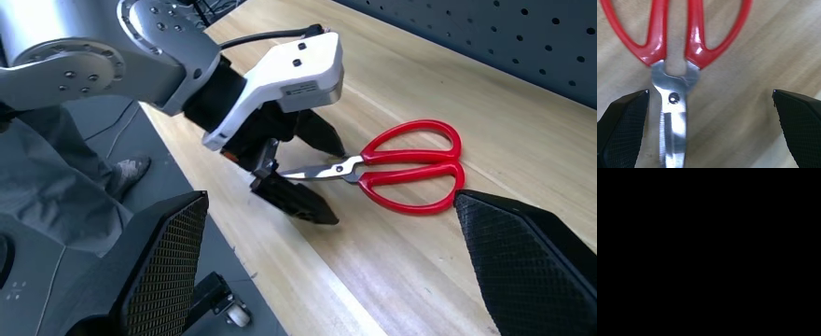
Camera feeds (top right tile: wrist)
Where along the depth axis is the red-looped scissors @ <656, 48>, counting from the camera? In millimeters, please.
~98 millimeters
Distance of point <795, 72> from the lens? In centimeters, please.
~11.6 centimeters
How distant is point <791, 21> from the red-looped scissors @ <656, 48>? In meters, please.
~0.084 meters
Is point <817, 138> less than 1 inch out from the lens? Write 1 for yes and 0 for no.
0
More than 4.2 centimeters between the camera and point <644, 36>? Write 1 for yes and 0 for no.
1
